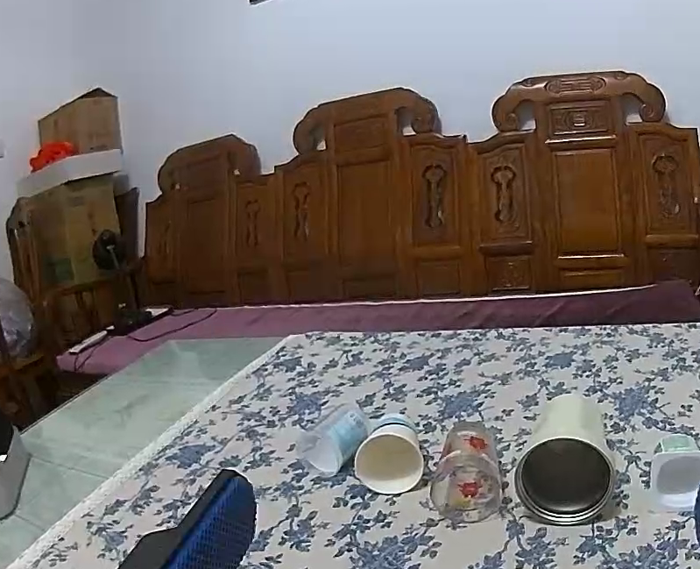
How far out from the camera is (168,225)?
2199 mm

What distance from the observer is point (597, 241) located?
143.7 cm

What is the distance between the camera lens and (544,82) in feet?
4.865

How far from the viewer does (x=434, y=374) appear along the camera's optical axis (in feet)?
2.667

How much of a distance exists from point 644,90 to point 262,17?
4.556ft

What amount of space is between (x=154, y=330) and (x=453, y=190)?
1.142 metres

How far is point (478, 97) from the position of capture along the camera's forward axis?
160.4 cm

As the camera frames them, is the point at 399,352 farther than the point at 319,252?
No

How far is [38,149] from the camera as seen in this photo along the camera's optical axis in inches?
90.41

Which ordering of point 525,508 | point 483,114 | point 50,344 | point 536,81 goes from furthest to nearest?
point 50,344, point 483,114, point 536,81, point 525,508

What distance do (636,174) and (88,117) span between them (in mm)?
2217

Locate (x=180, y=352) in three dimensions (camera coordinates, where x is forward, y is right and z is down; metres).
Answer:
(1.190, -0.392, 0.147)

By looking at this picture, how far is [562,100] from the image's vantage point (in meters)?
1.465

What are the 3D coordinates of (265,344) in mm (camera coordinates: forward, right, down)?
(1127, -181, 124)

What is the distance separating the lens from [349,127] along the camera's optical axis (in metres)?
1.791

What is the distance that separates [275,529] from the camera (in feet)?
1.688

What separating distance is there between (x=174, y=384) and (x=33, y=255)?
1.403 m

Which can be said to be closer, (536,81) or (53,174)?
(536,81)

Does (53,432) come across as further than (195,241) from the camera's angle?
No

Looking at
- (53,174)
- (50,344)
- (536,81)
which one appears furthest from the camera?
(53,174)

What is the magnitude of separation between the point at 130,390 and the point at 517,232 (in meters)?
1.145

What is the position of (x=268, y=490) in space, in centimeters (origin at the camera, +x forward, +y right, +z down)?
(58.6, -10.1, 23.1)

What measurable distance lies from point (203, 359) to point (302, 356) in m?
0.262
